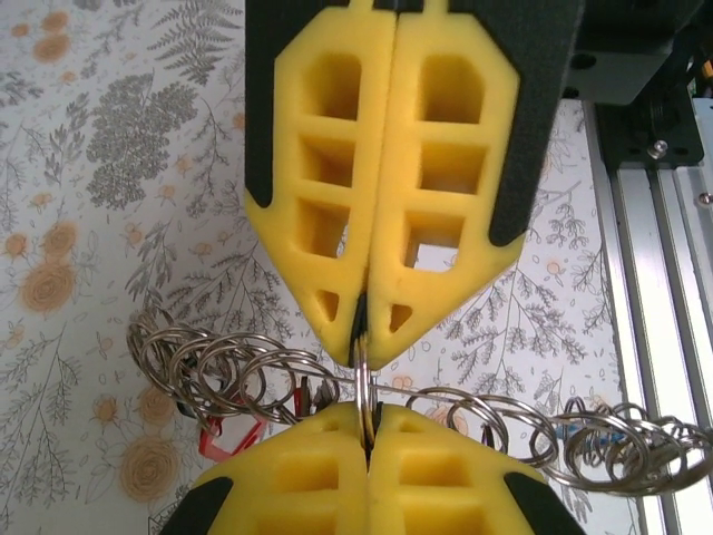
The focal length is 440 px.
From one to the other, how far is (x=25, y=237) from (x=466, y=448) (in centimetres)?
42.9

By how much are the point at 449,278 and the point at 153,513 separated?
0.973ft

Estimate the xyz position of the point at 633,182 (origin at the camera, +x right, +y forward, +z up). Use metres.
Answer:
(0.215, 0.339, 0.068)

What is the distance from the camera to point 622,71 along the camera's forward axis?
4.16 inches

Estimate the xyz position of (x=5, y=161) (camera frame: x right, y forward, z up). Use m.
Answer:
(-0.334, 0.403, 0.101)

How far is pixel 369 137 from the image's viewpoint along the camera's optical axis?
71mm

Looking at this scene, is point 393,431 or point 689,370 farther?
point 689,370

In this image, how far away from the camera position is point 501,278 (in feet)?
1.040

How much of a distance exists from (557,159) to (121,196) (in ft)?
1.213

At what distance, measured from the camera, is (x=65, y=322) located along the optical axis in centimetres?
33.4

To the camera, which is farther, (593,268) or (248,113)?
(593,268)

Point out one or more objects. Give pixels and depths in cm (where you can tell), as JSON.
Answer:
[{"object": "worktop", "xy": [89, 222], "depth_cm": 36.8}, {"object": "blue key", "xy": [608, 437]}, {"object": "red key", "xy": [228, 431]}, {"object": "keyring", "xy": [361, 373]}]

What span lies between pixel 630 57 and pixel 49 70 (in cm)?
54.0

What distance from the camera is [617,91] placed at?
0.113 m

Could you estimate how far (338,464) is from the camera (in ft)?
0.222

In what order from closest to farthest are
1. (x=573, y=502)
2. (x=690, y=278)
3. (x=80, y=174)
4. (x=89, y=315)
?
(x=573, y=502) < (x=690, y=278) < (x=89, y=315) < (x=80, y=174)

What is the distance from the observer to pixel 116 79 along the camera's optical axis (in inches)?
16.99

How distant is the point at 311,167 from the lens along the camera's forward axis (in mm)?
82
